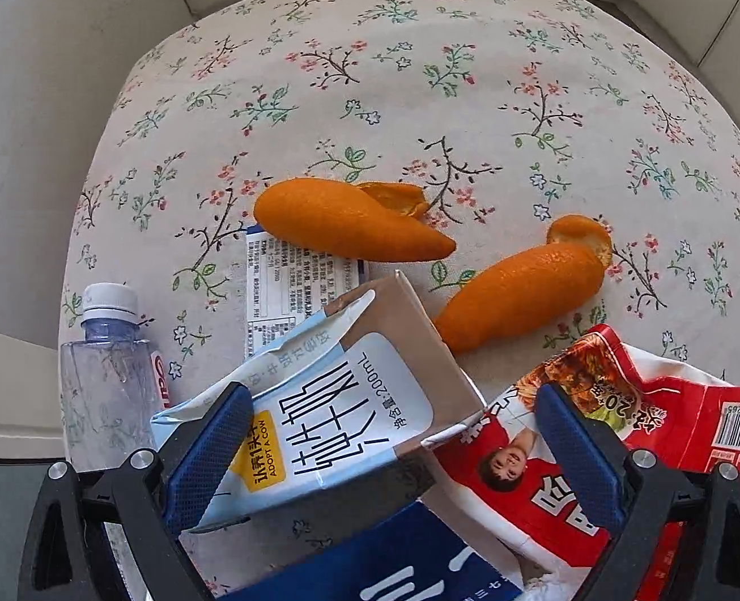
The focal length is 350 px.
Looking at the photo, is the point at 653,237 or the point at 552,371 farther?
the point at 653,237

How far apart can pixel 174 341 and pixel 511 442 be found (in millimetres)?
159

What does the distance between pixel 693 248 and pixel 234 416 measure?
0.817 ft

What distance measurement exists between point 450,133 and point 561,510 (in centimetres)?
18.4

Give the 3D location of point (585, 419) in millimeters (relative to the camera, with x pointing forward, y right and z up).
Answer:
(80, 59, -34)

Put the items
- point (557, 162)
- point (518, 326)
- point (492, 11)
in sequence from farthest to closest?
1. point (492, 11)
2. point (557, 162)
3. point (518, 326)

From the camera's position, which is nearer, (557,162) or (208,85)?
(557,162)

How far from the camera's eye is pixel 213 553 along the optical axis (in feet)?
0.421

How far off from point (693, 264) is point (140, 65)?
0.495m

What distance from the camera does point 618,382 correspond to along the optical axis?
0.322ft

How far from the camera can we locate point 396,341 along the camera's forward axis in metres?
0.101

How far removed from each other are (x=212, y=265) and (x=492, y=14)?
0.898 feet

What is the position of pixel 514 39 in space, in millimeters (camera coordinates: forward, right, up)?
(185, 101, 190)

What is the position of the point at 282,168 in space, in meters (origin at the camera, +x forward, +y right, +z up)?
(0.175, -0.048, 0.070)

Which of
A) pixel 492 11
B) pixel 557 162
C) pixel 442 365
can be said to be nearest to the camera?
pixel 442 365

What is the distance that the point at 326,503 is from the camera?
13.2 cm

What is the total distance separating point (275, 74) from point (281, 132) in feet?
0.180

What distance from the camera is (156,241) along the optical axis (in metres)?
0.174

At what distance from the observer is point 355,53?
18.5 cm

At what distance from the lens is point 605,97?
0.173 metres

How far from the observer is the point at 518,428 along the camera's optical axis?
0.346ft

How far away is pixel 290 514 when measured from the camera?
13.2cm

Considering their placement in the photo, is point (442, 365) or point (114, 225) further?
point (114, 225)
